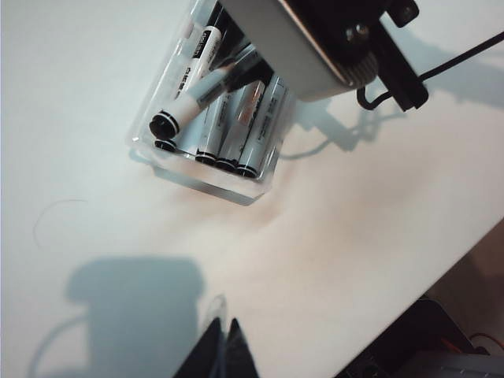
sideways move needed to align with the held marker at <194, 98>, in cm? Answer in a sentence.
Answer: The horizontal offset in the image from the tool tip to the held marker at <194, 98> is 2.9 cm left.
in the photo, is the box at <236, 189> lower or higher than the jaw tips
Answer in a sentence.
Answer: The box at <236, 189> is higher in the photo.
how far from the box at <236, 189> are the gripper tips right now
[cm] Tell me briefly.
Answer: The box at <236, 189> sits 15.3 cm from the gripper's fingertips.
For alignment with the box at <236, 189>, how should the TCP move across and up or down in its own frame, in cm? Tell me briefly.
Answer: Go 0.7 cm left and 3.8 cm down.
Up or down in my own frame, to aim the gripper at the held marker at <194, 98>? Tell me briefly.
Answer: Shift up.
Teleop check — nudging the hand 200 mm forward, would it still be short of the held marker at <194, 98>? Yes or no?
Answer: no
